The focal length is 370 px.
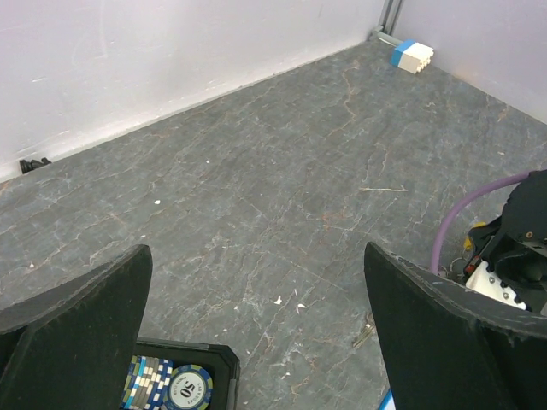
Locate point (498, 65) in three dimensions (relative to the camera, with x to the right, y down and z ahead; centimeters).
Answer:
(43.6, -27.1, 72.5)

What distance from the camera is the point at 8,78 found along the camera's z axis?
43.4 cm

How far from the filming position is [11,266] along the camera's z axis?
0.398m

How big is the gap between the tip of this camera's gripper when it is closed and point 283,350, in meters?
0.251

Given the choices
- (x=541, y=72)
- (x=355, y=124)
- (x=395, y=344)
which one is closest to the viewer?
(x=395, y=344)

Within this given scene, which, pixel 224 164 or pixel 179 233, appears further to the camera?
pixel 224 164

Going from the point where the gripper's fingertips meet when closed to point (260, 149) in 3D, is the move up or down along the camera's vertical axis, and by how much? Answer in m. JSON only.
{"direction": "up", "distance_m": 0.103}

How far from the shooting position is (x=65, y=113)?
0.506 meters

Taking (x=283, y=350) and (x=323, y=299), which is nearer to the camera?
(x=283, y=350)

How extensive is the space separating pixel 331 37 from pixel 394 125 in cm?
27.1

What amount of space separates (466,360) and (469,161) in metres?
0.574

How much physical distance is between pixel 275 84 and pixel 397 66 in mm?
267

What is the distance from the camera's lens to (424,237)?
0.473 metres

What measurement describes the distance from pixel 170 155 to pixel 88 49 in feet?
0.563

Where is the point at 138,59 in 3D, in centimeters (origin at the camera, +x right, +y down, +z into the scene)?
(-19.5, -21.1, 52.8)

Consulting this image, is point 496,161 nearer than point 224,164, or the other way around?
point 224,164

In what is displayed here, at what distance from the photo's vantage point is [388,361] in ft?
0.406

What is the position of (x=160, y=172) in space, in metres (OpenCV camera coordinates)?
(-0.157, -0.046, 0.508)

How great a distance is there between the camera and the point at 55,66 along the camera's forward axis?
0.460 metres

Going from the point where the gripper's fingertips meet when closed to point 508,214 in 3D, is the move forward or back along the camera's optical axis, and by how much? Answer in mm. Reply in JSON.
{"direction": "forward", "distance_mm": 129}

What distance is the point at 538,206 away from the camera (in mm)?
257

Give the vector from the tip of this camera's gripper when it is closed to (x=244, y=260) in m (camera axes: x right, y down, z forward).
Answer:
(-0.027, 0.045, 0.280)

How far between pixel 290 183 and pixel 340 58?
37.7 cm

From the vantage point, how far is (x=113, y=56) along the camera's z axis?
50.1cm

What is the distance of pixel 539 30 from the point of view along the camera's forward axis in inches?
25.57

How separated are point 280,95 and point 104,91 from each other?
0.288 meters

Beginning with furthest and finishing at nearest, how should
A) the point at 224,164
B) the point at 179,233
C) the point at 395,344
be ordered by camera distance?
the point at 224,164 > the point at 179,233 > the point at 395,344
